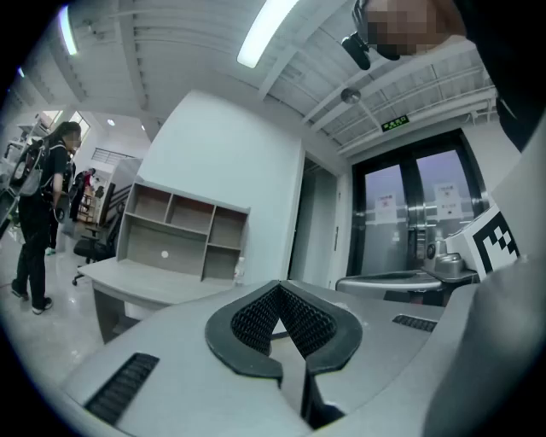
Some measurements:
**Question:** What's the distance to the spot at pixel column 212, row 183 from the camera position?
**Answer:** 0.94 m

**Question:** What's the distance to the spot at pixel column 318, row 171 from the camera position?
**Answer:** 2.53 m

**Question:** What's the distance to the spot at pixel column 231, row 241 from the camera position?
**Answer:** 0.99 m

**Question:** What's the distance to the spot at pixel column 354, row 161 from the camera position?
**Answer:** 1.95 m

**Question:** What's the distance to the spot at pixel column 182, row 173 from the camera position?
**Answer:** 0.83 m

